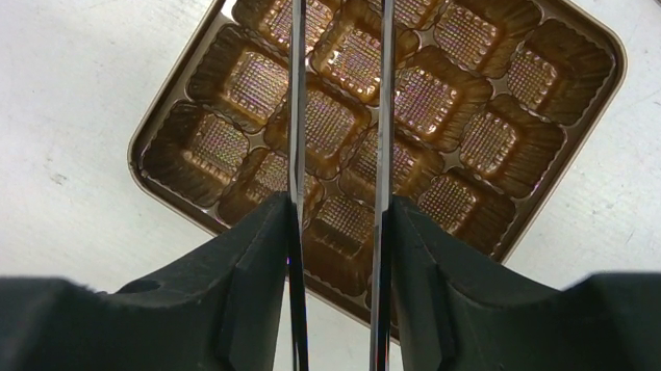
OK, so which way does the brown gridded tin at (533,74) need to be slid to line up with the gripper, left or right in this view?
Left.
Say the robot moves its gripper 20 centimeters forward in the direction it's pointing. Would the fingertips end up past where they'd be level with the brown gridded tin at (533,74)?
Yes.
